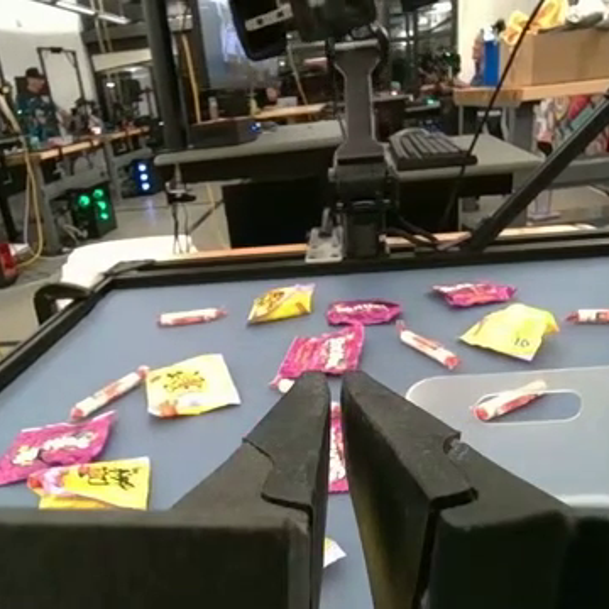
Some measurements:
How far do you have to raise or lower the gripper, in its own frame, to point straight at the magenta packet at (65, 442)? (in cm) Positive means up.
-18.2
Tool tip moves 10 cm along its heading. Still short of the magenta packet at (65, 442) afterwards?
yes
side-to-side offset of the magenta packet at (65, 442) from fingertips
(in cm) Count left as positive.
17.9
